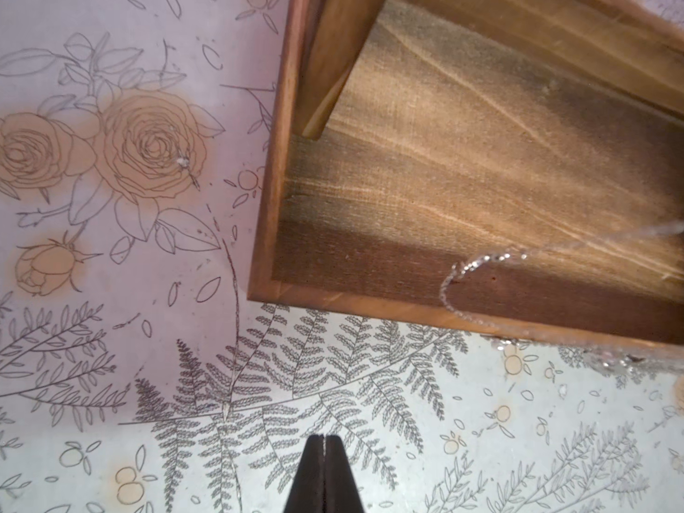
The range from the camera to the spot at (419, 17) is 15.8 cm.
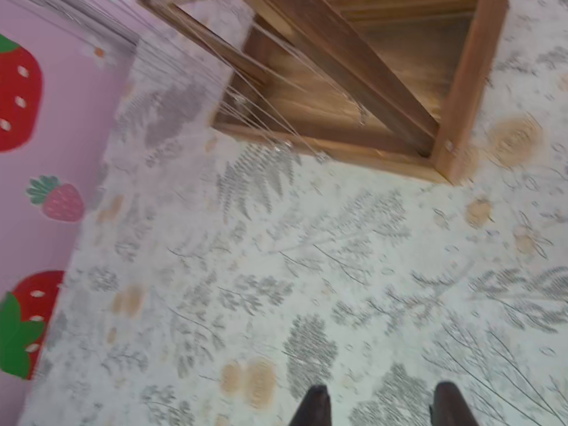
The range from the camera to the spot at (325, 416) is 9.1 cm.
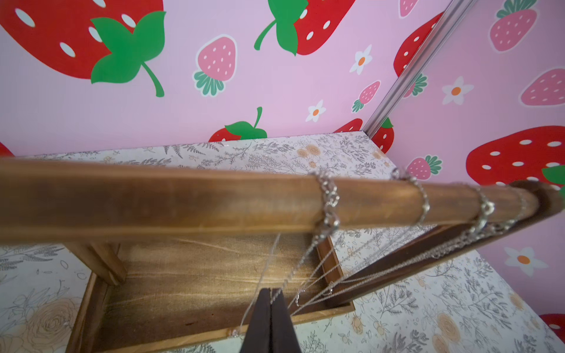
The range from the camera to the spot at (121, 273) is 21.9 cm.
